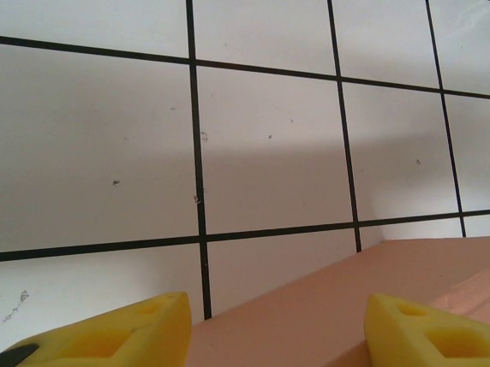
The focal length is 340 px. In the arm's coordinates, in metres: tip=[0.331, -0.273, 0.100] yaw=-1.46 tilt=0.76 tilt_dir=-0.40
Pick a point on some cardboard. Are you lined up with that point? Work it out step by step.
Cardboard: at (295, 338)
Going straight down, the gripper lands at: (200, 281)
Gap right in the picture ≈ 0.013 m
Gap up in the picture ≈ -0.011 m
Picture right, in the arm's axes = (cos(yaw), sin(yaw)) = (cos(-1.46), sin(-1.46)) = (0.111, -0.994)
Picture up, in the arm's axes = (-sin(yaw), cos(yaw)) = (0.994, 0.111)
Move = gap right · picture right + gap up · picture up = 0.013 · (0.111, -0.994) + (-0.011) · (0.994, 0.111) = (-0.009, -0.014) m
Target = tip + move = (0.331, -0.273) + (-0.009, -0.014) = (0.322, -0.287) m
Distance to move = √((-0.009)² + (-0.014)²) = 0.017 m
Lined up (within 0.02 m)? 0.017 < 0.02, so yes
